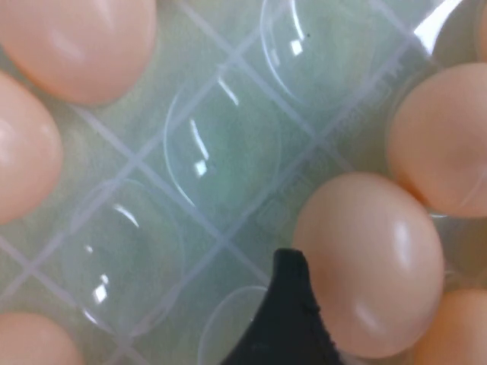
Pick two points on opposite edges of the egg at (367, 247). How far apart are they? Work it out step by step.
Physical size: about 5.1 cm
Edges: (339, 176), (408, 347)
Size in pixels = sqrt((408 - 339)^2 + (347 - 176)^2) = 184 px
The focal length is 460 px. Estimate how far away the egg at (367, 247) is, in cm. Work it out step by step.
Distance from the camera = focal length * physical size / size in pixels = 460 * 5.1 / 184 = 12.8 cm
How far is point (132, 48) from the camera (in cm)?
12.6
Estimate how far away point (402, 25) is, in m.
0.159
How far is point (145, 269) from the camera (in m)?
0.156
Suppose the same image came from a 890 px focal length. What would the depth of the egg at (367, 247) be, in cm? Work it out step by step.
Distance from the camera = focal length * physical size / size in pixels = 890 * 5.1 / 184 = 24.7 cm
